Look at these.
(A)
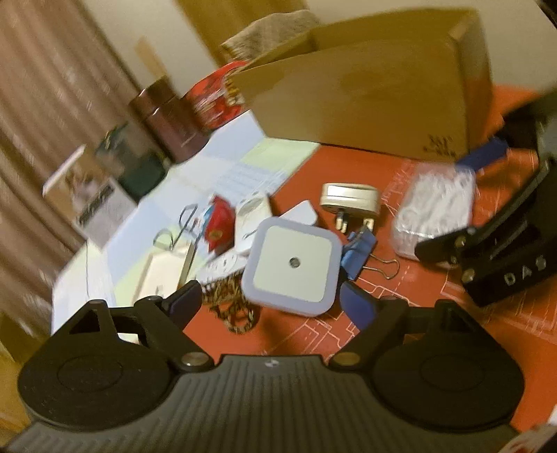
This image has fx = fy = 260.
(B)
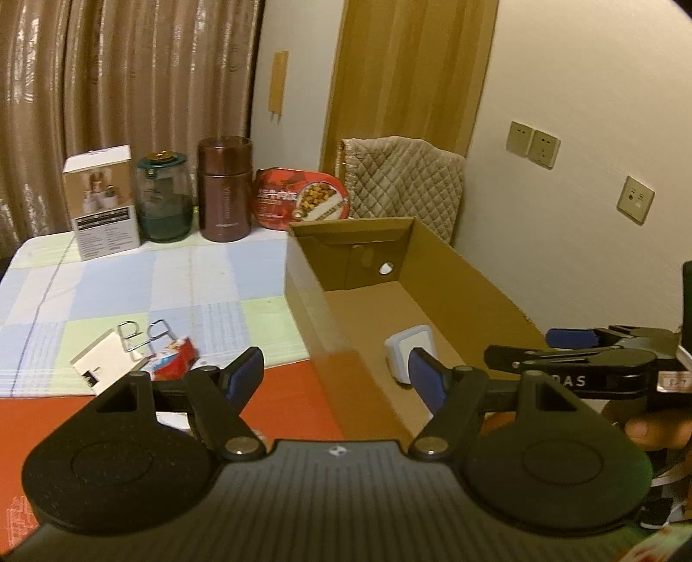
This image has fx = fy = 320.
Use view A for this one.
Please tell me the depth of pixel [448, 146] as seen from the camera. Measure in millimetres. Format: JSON {"result_mm": 192}
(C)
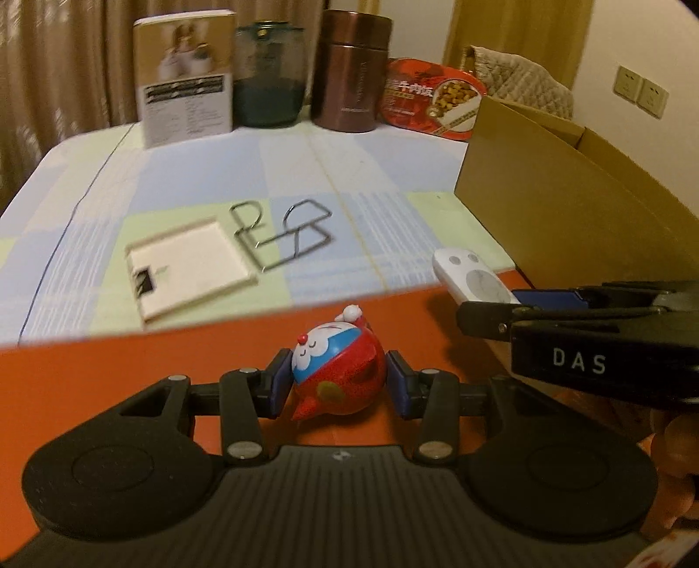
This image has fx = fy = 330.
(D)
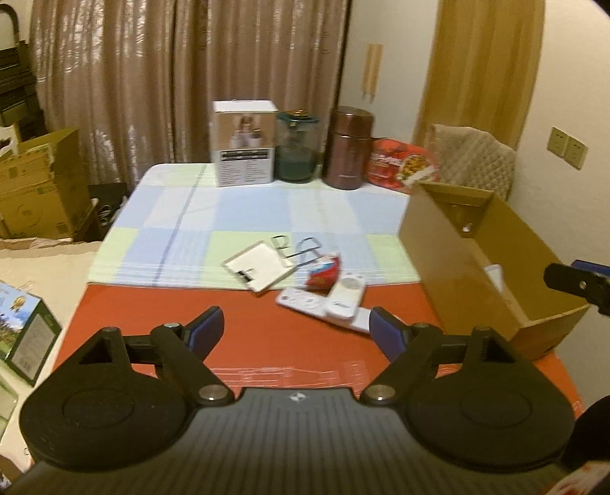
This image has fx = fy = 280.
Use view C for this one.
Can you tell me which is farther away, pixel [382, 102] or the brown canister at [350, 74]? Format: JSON {"result": "pixel [382, 102]"}
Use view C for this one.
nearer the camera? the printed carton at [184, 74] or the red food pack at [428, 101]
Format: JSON {"result": "printed carton"}
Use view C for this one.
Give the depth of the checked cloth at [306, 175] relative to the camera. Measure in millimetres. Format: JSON {"result_mm": 351}
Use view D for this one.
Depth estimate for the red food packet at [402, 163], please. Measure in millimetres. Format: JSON {"result_mm": 689}
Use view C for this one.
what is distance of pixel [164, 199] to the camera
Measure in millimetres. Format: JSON {"result_mm": 290}
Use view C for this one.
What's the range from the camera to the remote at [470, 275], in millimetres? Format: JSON {"result_mm": 188}
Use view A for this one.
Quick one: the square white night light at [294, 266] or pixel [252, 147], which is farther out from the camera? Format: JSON {"result": "pixel [252, 147]"}
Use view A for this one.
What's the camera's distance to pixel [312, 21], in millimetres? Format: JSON {"result_mm": 719}
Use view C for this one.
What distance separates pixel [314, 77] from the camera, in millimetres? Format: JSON {"result_mm": 432}
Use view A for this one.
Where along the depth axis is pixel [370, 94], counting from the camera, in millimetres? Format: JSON {"result_mm": 214}
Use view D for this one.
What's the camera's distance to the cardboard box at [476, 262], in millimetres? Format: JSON {"result_mm": 309}
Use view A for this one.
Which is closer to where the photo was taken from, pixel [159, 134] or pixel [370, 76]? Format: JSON {"result": "pixel [370, 76]"}
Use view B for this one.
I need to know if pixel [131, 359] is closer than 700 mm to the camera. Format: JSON {"result": true}
